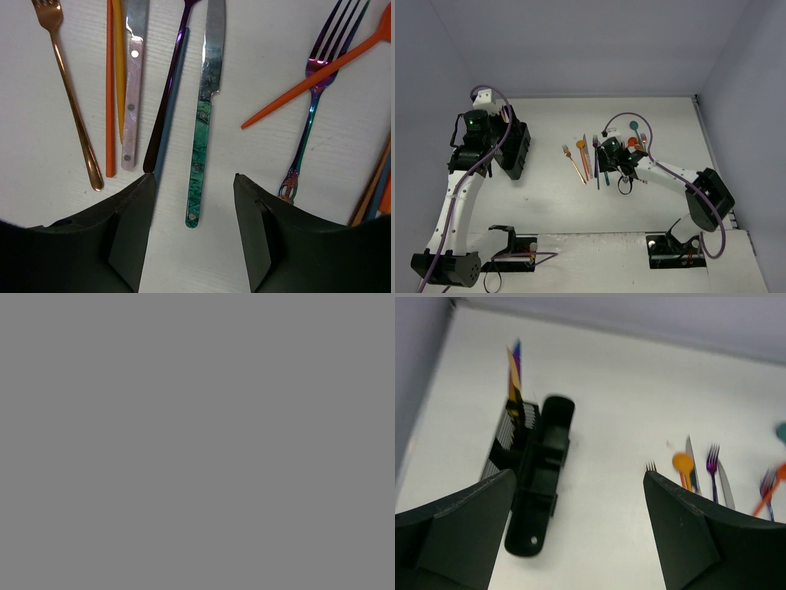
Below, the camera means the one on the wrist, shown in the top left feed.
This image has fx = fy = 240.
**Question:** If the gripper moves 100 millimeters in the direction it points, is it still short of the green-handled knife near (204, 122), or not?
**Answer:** No

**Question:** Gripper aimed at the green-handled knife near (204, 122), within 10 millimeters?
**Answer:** No

